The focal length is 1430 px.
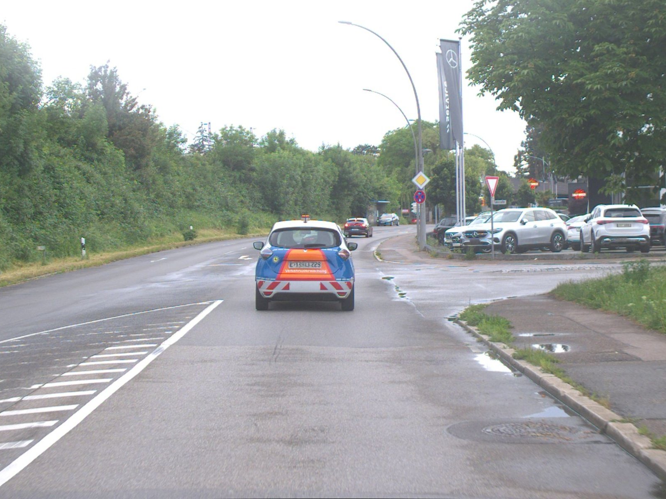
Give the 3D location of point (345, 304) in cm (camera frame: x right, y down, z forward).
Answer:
(22, 97, 2541)

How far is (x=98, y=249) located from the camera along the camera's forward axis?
184 feet

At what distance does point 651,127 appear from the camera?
30.6 m

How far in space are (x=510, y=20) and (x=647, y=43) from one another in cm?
430

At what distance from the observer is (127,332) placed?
1902 cm

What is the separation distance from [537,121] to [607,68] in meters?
1.61

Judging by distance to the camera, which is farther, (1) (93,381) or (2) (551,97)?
(2) (551,97)

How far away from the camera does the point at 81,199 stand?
6453 cm

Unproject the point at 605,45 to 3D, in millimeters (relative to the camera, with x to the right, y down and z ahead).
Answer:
(5113, -3809, 26766)

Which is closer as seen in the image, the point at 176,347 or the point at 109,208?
the point at 176,347

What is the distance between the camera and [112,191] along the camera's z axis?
71232 mm

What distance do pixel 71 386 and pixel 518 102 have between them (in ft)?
49.1

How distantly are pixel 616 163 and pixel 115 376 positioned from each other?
51.0 ft

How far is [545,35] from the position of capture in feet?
84.7

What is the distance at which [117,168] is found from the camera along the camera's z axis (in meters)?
75.1

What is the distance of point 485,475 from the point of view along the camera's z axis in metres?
8.75

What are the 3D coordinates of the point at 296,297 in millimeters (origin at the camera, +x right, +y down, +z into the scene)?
(-594, 781, 23561)

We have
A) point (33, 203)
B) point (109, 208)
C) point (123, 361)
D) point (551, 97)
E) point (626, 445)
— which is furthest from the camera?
point (109, 208)

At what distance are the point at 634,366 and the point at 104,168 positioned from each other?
60594 mm

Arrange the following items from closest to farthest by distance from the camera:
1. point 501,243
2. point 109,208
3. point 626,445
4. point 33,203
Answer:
1. point 626,445
2. point 501,243
3. point 33,203
4. point 109,208

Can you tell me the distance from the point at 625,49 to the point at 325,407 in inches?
655

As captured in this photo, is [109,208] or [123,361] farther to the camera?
[109,208]

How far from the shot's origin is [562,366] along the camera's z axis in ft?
44.4
